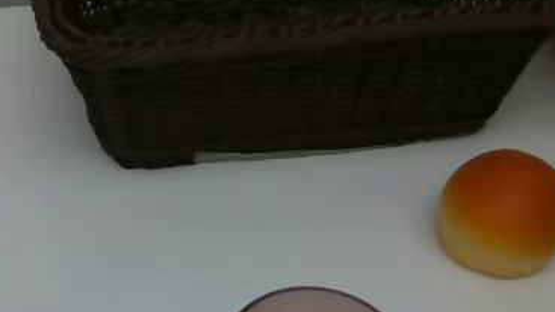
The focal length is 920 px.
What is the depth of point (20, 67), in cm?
60.2
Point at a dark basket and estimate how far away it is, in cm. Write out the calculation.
Location: (244, 41)
Edges: (50, 48), (536, 48)
Apparent size = 536 − 50 = 486 px
True size ≈ 25.2 cm
Distance from the camera = focal length × true size ÷ apparent size = 920 × 25.2 ÷ 486 = 47.7 cm
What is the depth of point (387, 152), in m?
0.548
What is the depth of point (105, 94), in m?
0.479
